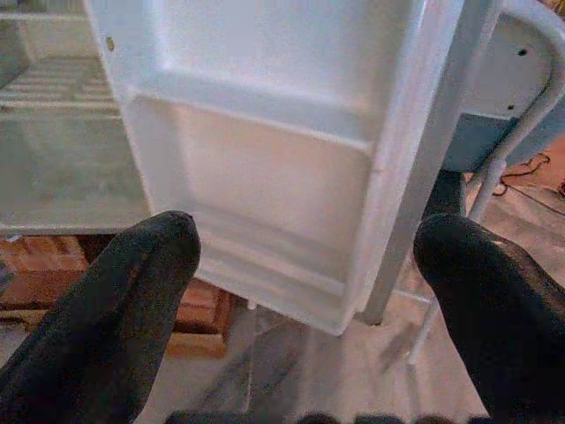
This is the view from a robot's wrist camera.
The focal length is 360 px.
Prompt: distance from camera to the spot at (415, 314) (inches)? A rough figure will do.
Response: approximately 37 in

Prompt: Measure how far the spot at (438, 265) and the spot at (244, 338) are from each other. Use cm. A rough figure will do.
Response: approximately 86 cm

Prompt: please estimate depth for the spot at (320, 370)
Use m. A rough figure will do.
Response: approximately 0.84 m

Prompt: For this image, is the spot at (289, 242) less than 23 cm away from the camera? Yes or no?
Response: no

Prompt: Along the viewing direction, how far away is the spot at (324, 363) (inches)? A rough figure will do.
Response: approximately 33 in

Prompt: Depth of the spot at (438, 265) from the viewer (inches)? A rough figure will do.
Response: approximately 4 in

